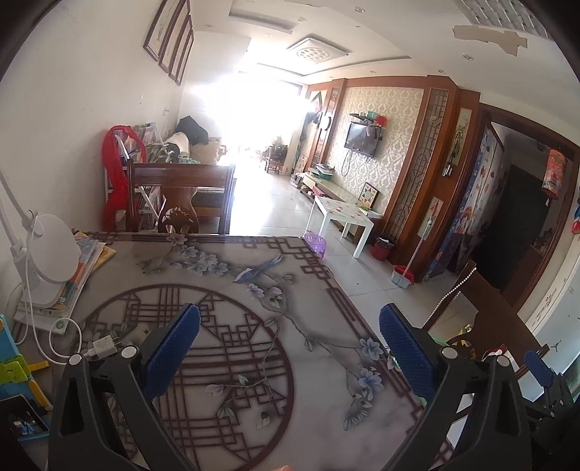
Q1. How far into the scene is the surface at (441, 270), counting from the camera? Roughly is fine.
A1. It's roughly 2.48 m from the lens.

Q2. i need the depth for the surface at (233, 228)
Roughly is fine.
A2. The surface at (233, 228) sits about 2.33 m away.

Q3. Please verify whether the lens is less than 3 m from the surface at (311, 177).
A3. No.

